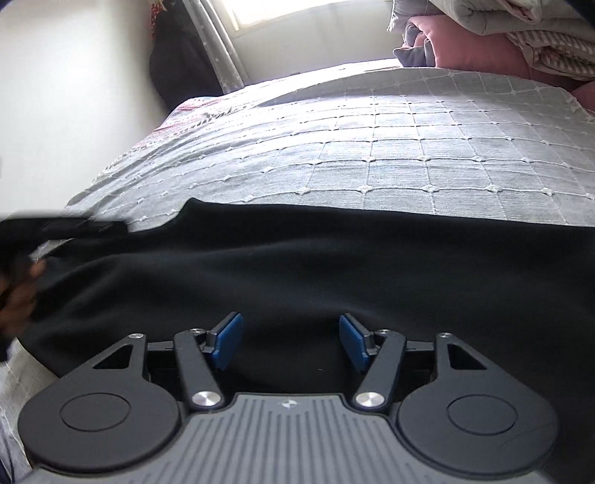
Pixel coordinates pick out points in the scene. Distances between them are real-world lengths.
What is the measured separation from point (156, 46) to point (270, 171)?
7.403 feet

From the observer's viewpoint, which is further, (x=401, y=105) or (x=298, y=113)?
(x=298, y=113)

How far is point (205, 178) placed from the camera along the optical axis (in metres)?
0.498

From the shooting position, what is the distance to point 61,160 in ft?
3.710

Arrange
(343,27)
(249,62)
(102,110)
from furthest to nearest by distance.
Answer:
(249,62) > (343,27) > (102,110)

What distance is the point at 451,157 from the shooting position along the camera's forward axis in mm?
310

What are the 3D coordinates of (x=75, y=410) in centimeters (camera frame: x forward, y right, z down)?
(4.3, -4.9, 3.6)

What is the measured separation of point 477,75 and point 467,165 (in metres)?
0.409

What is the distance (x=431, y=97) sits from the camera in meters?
0.489

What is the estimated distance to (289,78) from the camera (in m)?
1.089

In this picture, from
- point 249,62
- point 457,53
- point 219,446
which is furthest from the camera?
point 249,62

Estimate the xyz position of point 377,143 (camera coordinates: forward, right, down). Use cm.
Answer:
(39.0, 13.9, -17.3)

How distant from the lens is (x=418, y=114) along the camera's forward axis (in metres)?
0.436

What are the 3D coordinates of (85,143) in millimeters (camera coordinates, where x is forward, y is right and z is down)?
(1276, -1243, -696)

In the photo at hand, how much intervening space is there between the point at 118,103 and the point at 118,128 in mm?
194

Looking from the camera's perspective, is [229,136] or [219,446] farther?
[229,136]

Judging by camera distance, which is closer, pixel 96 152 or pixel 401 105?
pixel 401 105

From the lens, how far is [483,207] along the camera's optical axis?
233 mm

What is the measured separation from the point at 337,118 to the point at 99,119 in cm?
167.6

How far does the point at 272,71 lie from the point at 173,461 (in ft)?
8.222

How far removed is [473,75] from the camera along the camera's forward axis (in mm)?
443

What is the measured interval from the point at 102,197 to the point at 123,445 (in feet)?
3.006

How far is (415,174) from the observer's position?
12.07 inches
